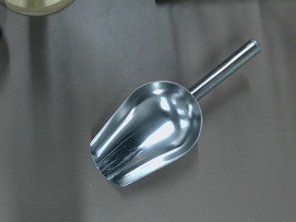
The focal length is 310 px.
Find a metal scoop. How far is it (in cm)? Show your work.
Position in the image: (148, 133)
Edge pixels: (164, 80), (196, 141)
Size in the image = sqrt((196 - 164)^2 + (141 - 80)^2) = 69 px
Actual size: about 8.2 cm
Depth = focal length * actual size / size in the image = 310 * 8.2 / 69 = 36.8 cm
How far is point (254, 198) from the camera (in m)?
0.398
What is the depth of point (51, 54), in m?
0.426
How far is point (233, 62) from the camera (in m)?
0.365
